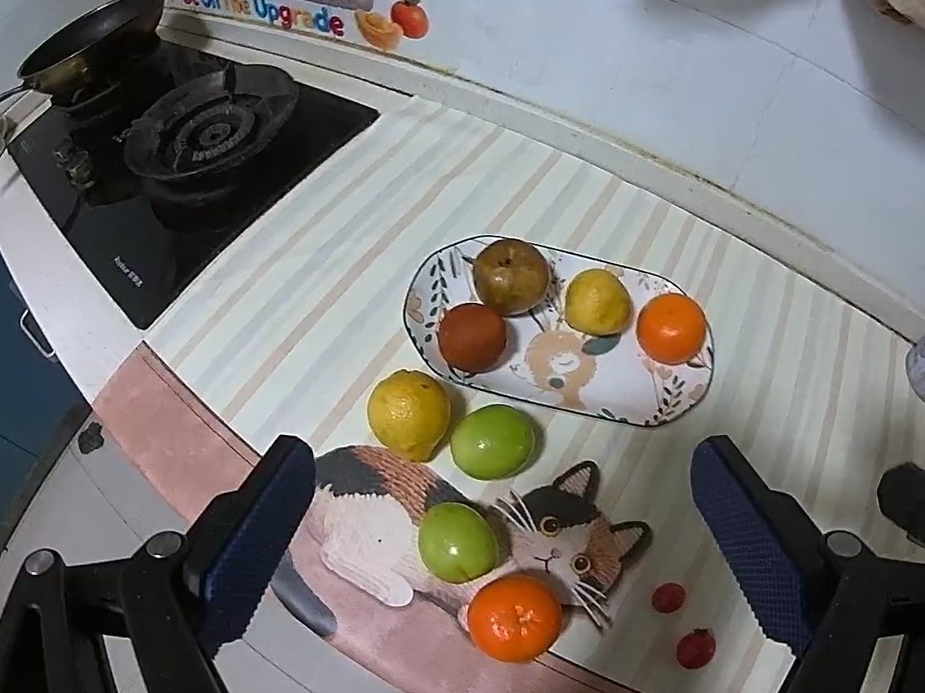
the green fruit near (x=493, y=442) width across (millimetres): 66
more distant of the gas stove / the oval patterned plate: gas stove
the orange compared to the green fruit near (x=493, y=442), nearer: orange
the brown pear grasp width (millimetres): 67
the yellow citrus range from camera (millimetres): 408
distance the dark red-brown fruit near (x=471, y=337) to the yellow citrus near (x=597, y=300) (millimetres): 109
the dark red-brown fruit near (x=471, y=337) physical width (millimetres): 55
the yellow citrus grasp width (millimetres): 59
